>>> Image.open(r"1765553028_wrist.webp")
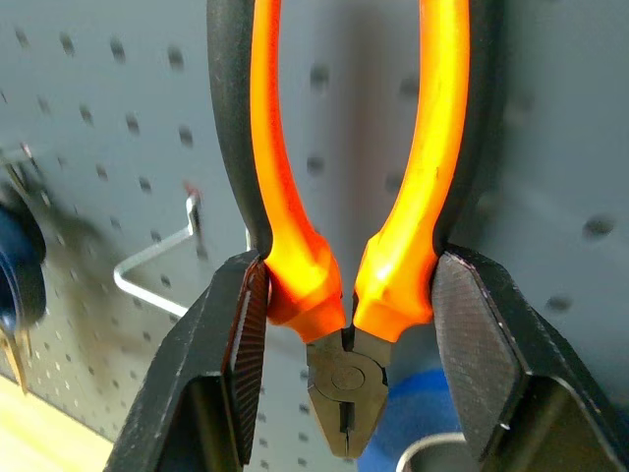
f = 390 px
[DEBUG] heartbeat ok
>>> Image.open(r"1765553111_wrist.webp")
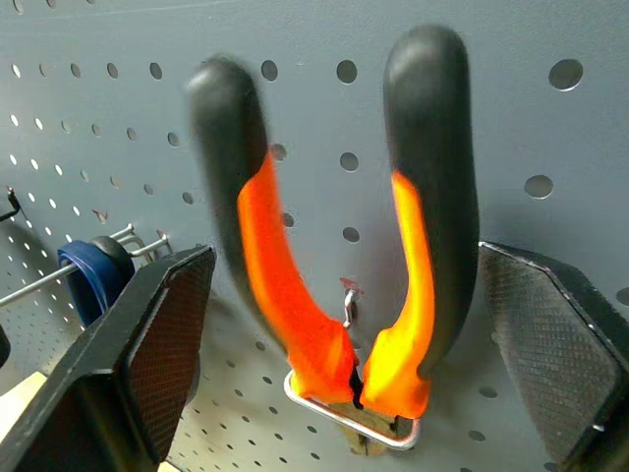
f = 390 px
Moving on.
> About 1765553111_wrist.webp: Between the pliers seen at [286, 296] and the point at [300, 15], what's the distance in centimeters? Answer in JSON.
{"estimate_cm": 7.4}
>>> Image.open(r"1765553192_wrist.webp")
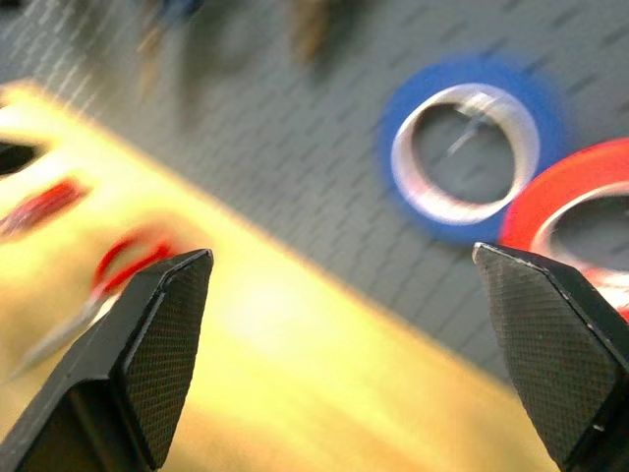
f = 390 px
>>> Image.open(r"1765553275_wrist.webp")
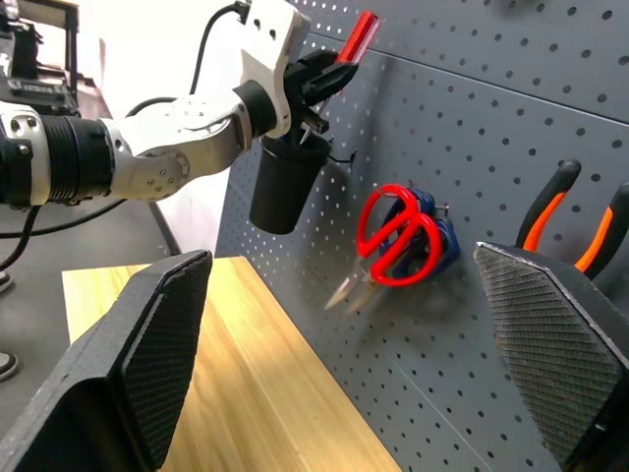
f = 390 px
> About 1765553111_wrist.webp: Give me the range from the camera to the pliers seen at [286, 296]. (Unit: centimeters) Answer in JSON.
{"estimate_cm": 7.8}
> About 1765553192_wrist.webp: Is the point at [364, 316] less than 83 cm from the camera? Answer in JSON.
{"estimate": true}
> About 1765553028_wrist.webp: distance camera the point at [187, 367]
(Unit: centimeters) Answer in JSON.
{"estimate_cm": 6.0}
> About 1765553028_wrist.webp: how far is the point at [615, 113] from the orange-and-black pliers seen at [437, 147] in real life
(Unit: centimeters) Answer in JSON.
{"estimate_cm": 4.7}
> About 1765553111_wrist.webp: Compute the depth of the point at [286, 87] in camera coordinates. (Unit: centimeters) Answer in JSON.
{"estimate_cm": 11.3}
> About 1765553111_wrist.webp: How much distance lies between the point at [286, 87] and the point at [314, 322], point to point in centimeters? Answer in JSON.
{"estimate_cm": 6.8}
